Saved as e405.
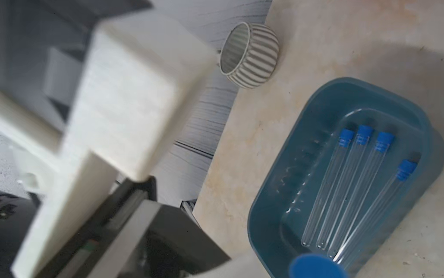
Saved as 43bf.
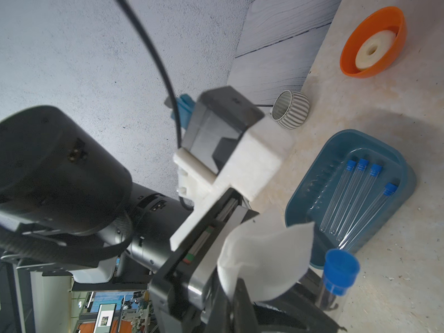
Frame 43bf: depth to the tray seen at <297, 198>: 16.9 in
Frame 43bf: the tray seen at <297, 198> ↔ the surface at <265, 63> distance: 14.8 in
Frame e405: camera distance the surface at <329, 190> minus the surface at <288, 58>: -5.2 in
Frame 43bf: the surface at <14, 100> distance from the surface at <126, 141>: 9.2 in
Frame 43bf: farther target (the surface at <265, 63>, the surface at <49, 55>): the surface at <265, 63>
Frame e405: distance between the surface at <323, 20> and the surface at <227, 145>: 10.3 in
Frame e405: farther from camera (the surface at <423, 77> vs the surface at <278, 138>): the surface at <278, 138>
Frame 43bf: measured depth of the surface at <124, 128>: 21.6 in
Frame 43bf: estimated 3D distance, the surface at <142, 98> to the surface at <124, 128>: 3.7 in
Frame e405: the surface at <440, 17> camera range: 14.5 in
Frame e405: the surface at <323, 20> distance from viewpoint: 19.6 in
